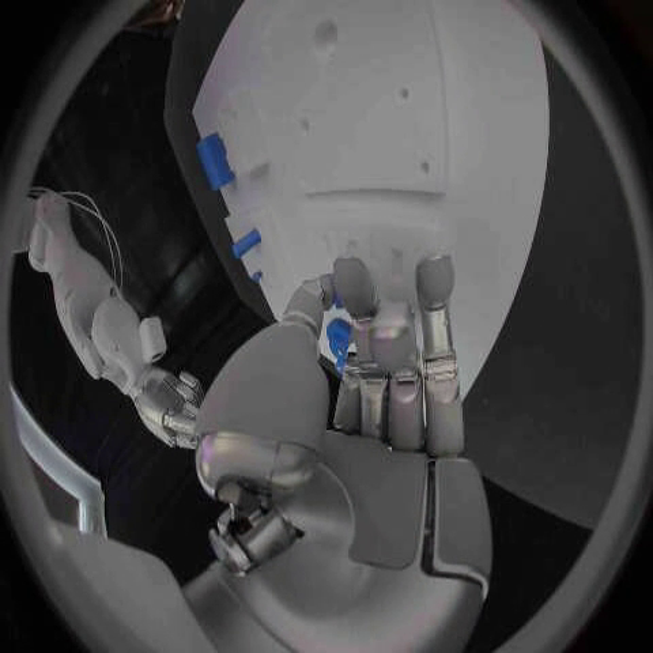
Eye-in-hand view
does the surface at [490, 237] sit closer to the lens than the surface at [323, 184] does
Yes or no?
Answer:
yes
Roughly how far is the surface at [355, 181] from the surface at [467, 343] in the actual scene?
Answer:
12.3cm
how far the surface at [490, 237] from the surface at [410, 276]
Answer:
5.4cm
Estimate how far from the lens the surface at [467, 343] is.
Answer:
12.1cm
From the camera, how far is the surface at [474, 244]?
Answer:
8.3cm
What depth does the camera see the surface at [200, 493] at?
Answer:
60.2cm
